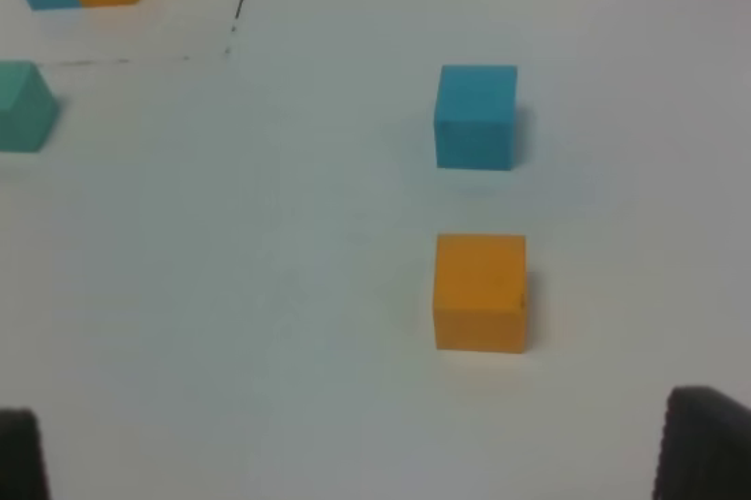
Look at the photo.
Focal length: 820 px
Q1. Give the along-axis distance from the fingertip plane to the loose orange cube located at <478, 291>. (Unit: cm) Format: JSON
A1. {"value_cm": 21.7}

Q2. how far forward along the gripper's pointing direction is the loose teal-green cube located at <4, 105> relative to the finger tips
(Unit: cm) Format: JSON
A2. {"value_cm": 35.7}

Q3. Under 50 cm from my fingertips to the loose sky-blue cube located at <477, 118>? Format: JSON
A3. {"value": true}

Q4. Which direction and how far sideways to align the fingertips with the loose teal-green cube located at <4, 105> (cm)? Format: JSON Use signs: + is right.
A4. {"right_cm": -17.5}

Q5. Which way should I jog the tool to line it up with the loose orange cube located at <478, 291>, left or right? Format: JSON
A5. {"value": "right"}

